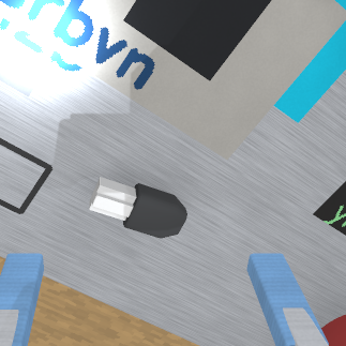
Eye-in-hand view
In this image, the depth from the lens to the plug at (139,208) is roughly 162 millimeters.
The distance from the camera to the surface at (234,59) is 154 millimeters.
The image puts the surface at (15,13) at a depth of 136 millimeters.
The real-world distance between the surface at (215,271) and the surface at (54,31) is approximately 125 millimeters.
